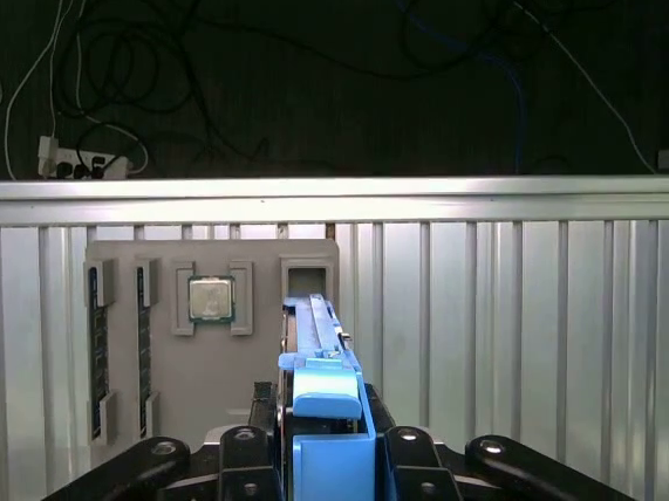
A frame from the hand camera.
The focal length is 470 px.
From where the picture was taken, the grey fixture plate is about 15 inches away.
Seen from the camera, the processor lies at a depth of 15 inches.
